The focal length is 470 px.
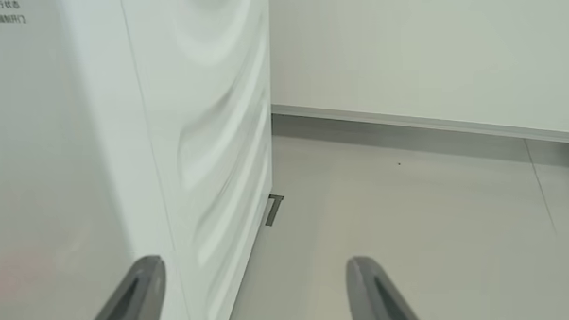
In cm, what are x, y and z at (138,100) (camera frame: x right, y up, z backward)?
(-9.1, 3.6, -29.3)

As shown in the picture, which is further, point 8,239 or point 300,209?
point 300,209

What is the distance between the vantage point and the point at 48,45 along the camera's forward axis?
224mm

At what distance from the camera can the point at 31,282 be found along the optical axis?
1.066 ft

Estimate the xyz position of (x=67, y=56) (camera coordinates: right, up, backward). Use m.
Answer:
(-0.104, 0.049, -0.226)

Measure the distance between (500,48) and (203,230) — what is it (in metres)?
0.592

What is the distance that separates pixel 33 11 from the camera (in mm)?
217

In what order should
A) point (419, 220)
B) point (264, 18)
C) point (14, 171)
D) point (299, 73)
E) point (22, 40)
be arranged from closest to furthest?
point (22, 40), point (14, 171), point (264, 18), point (419, 220), point (299, 73)

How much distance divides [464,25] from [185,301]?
63.2cm

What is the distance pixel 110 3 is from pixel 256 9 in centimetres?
36.9

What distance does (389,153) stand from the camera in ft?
3.108

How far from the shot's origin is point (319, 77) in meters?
0.888

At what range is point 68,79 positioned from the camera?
23.1 centimetres

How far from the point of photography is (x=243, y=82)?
1.845 feet

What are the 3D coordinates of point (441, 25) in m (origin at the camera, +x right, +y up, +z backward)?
(0.238, 0.202, -0.809)

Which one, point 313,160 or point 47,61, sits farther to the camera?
point 313,160

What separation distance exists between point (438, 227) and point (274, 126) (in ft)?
1.477

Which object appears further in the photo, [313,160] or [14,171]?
[313,160]

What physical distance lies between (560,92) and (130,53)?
0.753 m

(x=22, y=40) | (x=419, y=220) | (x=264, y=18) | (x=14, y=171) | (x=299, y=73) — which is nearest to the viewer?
(x=22, y=40)

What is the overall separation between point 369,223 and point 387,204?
64mm

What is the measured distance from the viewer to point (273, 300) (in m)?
0.617

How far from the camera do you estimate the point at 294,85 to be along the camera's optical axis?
904mm
